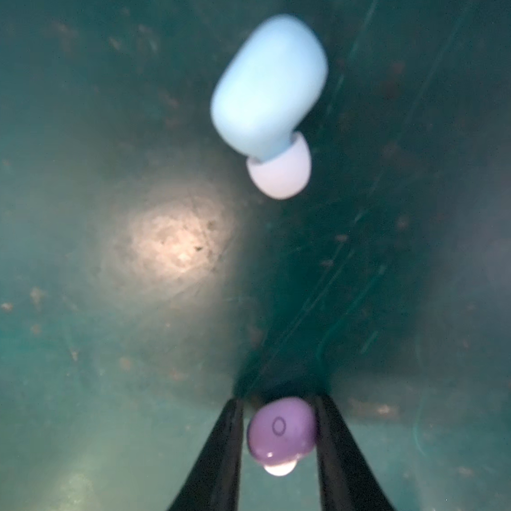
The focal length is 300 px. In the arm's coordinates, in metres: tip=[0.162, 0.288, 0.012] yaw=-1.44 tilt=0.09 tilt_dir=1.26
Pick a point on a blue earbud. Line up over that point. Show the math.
Blue earbud: pixel (268, 97)
Where the gripper would land: (289, 419)
Offset right in the picture ≈ -0.005 m
Offset up in the picture ≈ 0.085 m
Picture right, in the arm's axes = (cos(yaw), sin(yaw)) = (cos(-1.44), sin(-1.44)) = (0.130, -0.991)
Picture up, in the arm's axes = (-sin(yaw), cos(yaw)) = (0.991, 0.130)
Move = offset right · picture right + offset up · picture up = -0.005 · (0.130, -0.991) + 0.085 · (0.991, 0.130) = (0.084, 0.016) m
New position = tip + move = (0.162, 0.288) + (0.084, 0.016) = (0.246, 0.304) m
Distance to move = √(0.084² + 0.016²) = 0.086 m
Lined up before moving (within 0.02 m)? 0.086 ≥ 0.02, so no
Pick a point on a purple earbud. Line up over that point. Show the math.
Purple earbud: pixel (280, 428)
Where the gripper would land: (289, 419)
Offset right in the picture ≈ -0.002 m
Offset up in the picture ≈ 0.007 m, after correcting for the viewing angle (in raw pixels, the point is below the landing spot)
Picture right, in the arm's axes = (cos(yaw), sin(yaw)) = (cos(-1.44), sin(-1.44)) = (0.130, -0.991)
Picture up, in the arm's axes = (-sin(yaw), cos(yaw)) = (0.991, 0.130)
Move = offset right · picture right + offset up · picture up = -0.002 · (0.130, -0.991) + 0.007 · (0.991, 0.130) = (0.007, 0.003) m
New position = tip + move = (0.162, 0.288) + (0.007, 0.003) = (0.169, 0.291) m
Distance to move = √(0.007² + 0.003²) = 0.008 m
Lined up before moving (within 0.02 m)? 0.008 < 0.02, so yes
